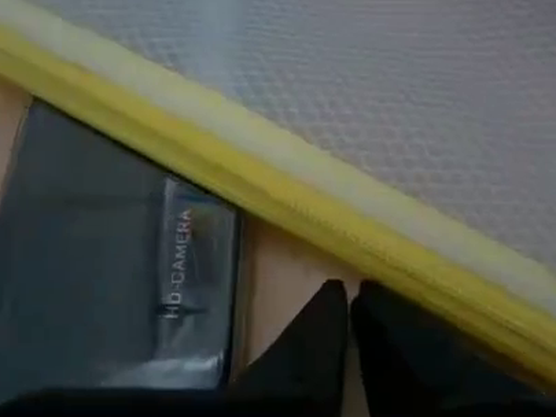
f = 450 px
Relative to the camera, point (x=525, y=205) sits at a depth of 10.5 cm.
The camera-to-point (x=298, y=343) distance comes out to 7.1 cm.
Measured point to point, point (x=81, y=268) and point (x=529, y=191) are 11.5 cm apart.
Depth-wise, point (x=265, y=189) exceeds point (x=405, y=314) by 2.8 cm.
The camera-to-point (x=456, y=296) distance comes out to 9.7 cm.
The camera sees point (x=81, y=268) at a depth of 11.8 cm.
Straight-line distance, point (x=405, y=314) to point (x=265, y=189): 4.6 cm.
